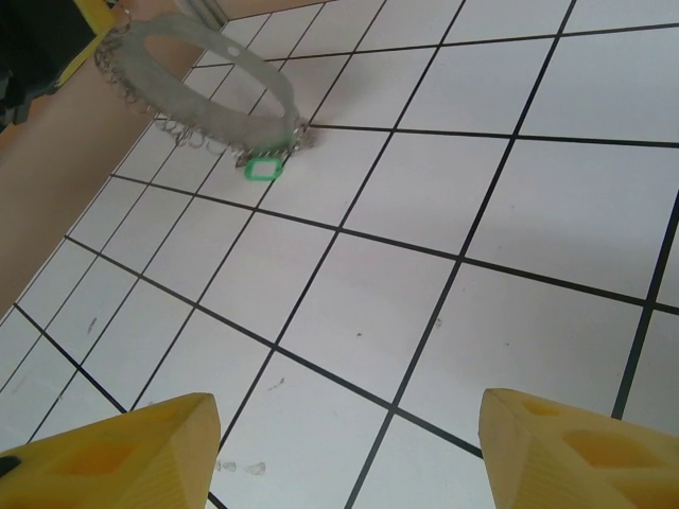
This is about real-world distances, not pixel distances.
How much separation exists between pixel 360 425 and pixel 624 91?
26.8 cm

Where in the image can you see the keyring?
(196, 109)

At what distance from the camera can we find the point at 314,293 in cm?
30.5

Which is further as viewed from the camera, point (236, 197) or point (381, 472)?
point (236, 197)

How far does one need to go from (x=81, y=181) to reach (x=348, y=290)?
48.0cm

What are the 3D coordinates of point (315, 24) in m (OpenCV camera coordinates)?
(-0.029, -0.285, 0.507)

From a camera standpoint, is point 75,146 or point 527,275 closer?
point 527,275

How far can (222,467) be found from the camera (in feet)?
0.884

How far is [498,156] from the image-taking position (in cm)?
28.9

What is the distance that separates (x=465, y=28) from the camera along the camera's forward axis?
0.373 m

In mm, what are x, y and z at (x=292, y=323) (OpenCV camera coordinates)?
(-34, 47, 300)

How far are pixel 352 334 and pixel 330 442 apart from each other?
0.067m

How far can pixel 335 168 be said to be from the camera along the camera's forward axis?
1.184ft

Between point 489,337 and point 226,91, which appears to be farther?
point 226,91

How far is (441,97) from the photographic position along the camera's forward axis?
1.125 ft

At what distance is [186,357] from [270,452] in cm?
11.5

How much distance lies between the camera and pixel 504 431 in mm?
80

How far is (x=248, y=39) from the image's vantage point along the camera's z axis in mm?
576

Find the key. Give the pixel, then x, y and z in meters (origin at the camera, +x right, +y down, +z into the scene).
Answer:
[262, 169], at (-0.075, -0.087, 0.408)
